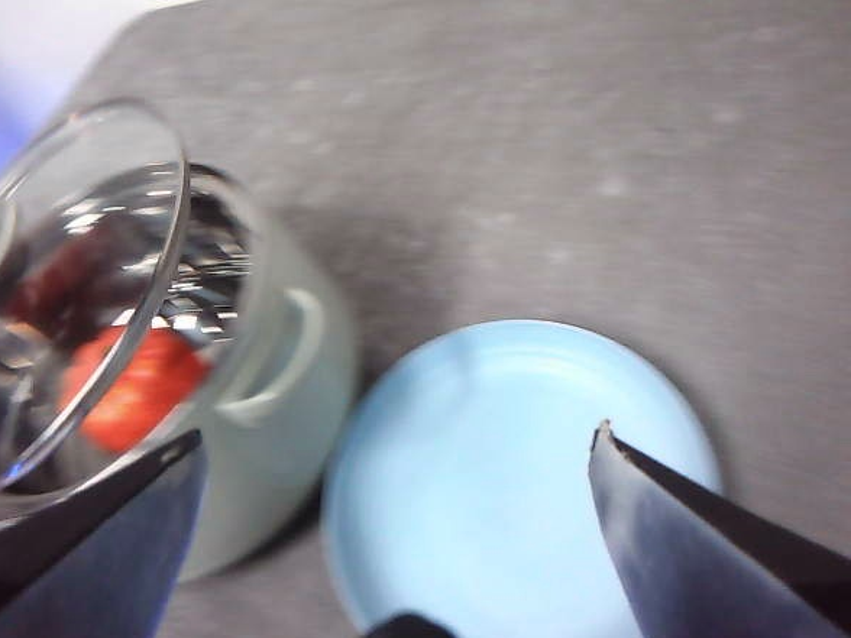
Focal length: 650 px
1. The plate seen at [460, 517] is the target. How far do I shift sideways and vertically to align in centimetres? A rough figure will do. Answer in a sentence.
Jog 3 centimetres to the right and 16 centimetres down.
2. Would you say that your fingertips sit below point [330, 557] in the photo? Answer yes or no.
No.
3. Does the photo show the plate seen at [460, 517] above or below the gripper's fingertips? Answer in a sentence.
The plate seen at [460, 517] appears below the gripper's fingertips in the photo.
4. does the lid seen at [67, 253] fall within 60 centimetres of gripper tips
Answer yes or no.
yes
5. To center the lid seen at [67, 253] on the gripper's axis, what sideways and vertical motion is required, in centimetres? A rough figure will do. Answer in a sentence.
In the gripper frame, pointing the fingers straight at the lid seen at [67, 253] calls for a shift of 21 centimetres to the left and 4 centimetres down.
